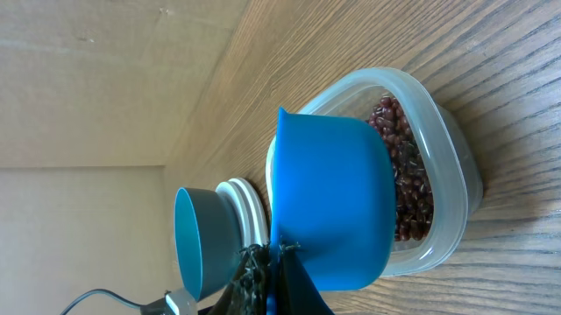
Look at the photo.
- the bowl located at x=206, y=241 distance from lens: 359 millimetres
- the scoop located at x=333, y=201 distance from lens: 99 millimetres
- the surface at x=301, y=77 distance from lens: 334 millimetres
